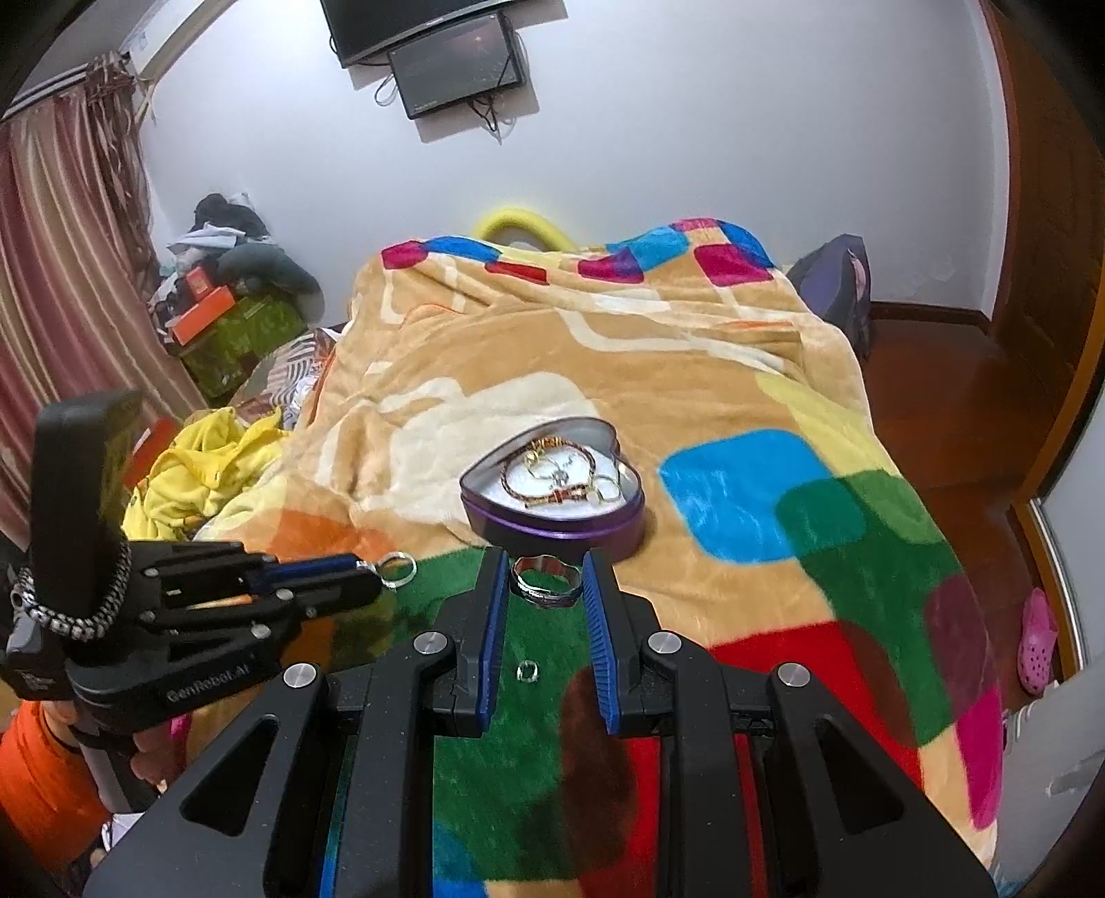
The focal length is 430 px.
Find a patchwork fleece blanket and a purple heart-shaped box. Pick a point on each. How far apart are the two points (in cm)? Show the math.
Patchwork fleece blanket: pixel (788, 543), depth ≈ 19.1 cm
Purple heart-shaped box: pixel (527, 535), depth ≈ 21.0 cm
Offset in the image plane ≈ 13.5 cm
Depth offset = 21.0 - 19.1 = 1.9 cm
Distance = √(offset in the image plane² + depth offset²) = √(13.5² + 1.9²) = 13.6 cm
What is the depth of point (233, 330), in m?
1.29
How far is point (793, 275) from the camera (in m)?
1.15
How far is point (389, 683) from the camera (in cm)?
6.6
